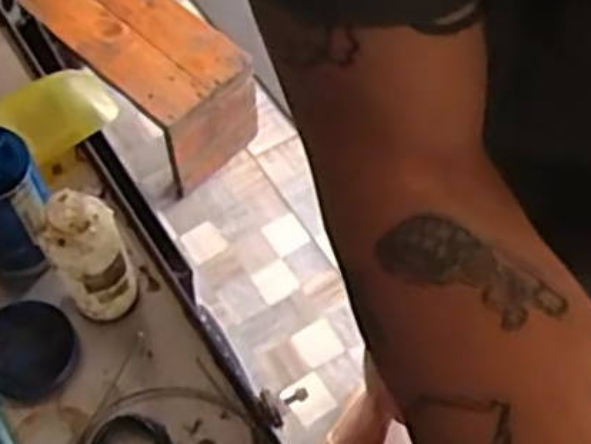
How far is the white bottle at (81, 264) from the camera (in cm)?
46.8
